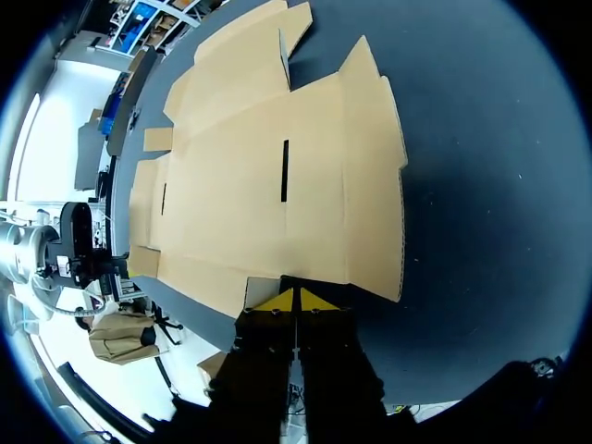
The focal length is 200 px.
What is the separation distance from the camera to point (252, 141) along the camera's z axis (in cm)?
14.9

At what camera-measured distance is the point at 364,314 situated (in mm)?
107

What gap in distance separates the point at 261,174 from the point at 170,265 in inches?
7.16

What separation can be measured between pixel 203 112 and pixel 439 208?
0.25 meters

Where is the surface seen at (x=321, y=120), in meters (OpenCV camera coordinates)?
(0.016, -0.070, 0.120)

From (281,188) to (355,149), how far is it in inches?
2.23

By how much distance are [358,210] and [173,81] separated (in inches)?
17.45

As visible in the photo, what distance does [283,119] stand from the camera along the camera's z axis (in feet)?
0.44

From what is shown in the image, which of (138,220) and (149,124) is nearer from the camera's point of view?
(138,220)

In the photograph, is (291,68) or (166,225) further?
(166,225)

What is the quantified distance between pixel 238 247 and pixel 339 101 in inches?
5.33

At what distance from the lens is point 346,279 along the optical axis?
112 mm

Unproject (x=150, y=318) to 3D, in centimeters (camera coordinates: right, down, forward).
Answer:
(-152.2, 98.8, 138.5)

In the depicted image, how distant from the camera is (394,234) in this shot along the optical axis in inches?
3.87

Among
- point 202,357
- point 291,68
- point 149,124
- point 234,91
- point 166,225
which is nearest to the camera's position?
point 291,68

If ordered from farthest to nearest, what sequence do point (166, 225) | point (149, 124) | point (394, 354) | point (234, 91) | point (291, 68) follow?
point (149, 124) → point (166, 225) → point (234, 91) → point (291, 68) → point (394, 354)

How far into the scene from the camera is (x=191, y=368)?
1608 mm

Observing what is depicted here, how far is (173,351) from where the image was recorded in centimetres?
180.1

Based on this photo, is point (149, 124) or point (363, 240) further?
point (149, 124)

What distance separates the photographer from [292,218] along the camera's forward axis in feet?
0.43

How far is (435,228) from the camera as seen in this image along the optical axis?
0.09 meters

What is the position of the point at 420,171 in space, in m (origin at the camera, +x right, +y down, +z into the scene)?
(0.069, -0.029, 0.092)
